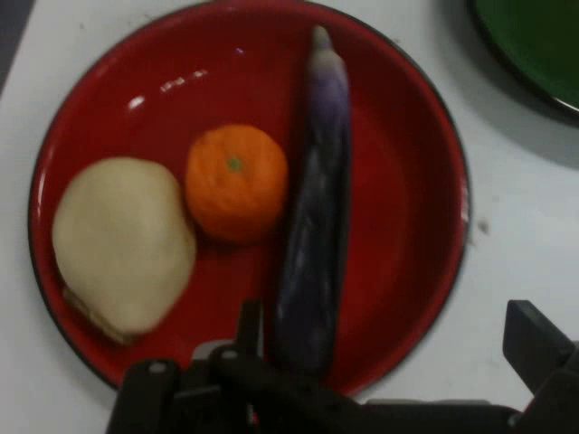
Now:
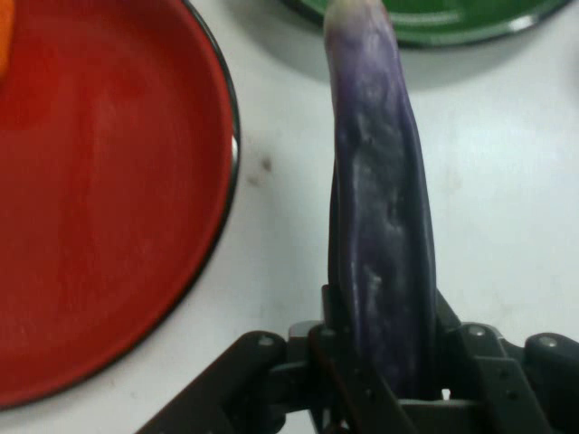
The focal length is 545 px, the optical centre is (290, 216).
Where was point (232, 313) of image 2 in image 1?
[443, 358]
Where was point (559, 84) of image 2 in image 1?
out of view
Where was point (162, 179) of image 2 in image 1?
[388, 228]
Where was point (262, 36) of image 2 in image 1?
[486, 110]
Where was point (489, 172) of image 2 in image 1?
out of view
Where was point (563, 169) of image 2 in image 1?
out of view
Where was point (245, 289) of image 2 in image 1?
[456, 338]
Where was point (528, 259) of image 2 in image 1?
out of view
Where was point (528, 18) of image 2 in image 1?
out of view
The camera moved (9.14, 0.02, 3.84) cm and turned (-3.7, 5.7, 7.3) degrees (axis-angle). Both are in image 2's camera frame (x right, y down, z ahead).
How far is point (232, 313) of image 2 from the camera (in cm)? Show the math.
Same point in image 1: (443, 358)
Lens distortion: small
Corrected for the turn = (443, 358) rotated by (3.7, -5.7, -7.3) degrees = (398, 302)
Shift in x = 398 - 232 = 166 px
Pixels from centre = 398 - 290 = 108 px
Depth = (focal length * move right - pixels from centre * move ahead) / shift = (545 * 9.14 - 108 * 3.84) / 166 = (4981.3 - 414.72) / 166 = 4566.58 / 166 = 27.5 cm
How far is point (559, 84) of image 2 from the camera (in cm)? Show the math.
Same point in image 1: out of view, so can't triangulate
Depth by eye ≈ 30.0 cm
